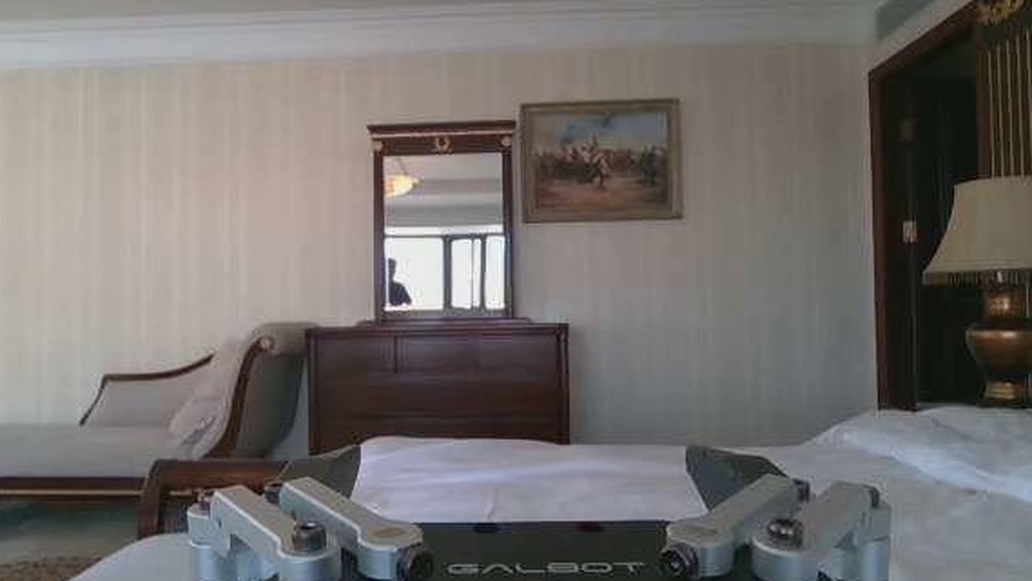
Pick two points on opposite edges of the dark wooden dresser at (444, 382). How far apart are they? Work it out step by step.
Actual size ≈ 112.1 cm
Edge pixels: (310, 388), (567, 378)
Apparent size = √((567 - 310)² + (388 - 378)²) = 257 px
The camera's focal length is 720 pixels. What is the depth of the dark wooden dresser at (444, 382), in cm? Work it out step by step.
Distance = focal length × actual size / apparent size = 720 × 112.1 / 257 = 314.1 cm
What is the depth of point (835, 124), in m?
3.551
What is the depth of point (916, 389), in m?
3.324
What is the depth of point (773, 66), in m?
3.569
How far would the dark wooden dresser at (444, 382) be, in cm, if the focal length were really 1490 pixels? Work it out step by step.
Distance = focal length × actual size / apparent size = 1490 × 112.1 / 257 = 649.9 cm
